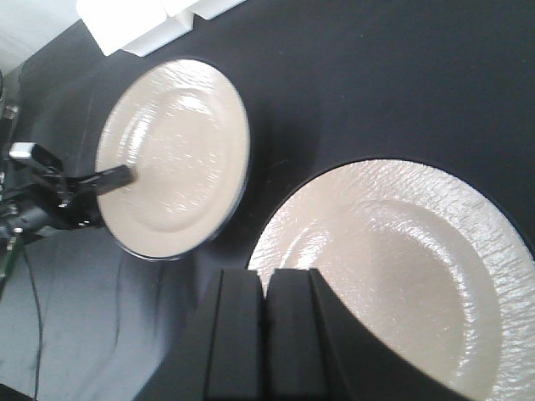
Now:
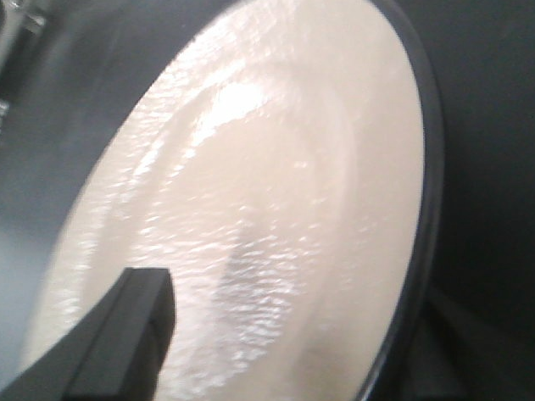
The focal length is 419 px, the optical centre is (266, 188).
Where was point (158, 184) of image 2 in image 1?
[149, 139]
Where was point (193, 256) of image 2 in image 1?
[173, 156]
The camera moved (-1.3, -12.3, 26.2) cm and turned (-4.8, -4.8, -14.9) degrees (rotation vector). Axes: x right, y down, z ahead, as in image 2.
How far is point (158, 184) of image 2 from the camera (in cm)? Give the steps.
Same point in image 1: (149, 139)
Lens distortion: small
Without the rotation = (149, 139) rotated by (4.8, 4.8, 14.9) degrees = (205, 81)
Parallax in y = 81 - 184 = -103 px
Pixels from centre = 81 - 188 = -107 px
Depth = (focal length × move down - pixels from centre × move ahead) / parallax = (419 × (-12.3) - (-107) × 26.2) / (-103) = (-5153.7 - (-2803.4)) / (-103) = -2350.3 / (-103) = 22.8 cm
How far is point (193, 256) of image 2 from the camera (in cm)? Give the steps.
Same point in image 1: (173, 156)
Lens distortion: small
Without the rotation = (173, 156) rotated by (4.8, 4.8, 14.9) degrees = (224, 103)
Parallax in y = 103 - 256 = -153 px
Pixels from centre = 103 - 188 = -85 px
Depth = (focal length × move down - pixels from centre × move ahead) / parallax = (419 × (-12.3) - (-85) × 26.2) / (-153) = (-5153.7 - (-2227)) / (-153) = -2926.7 / (-153) = 19.1 cm
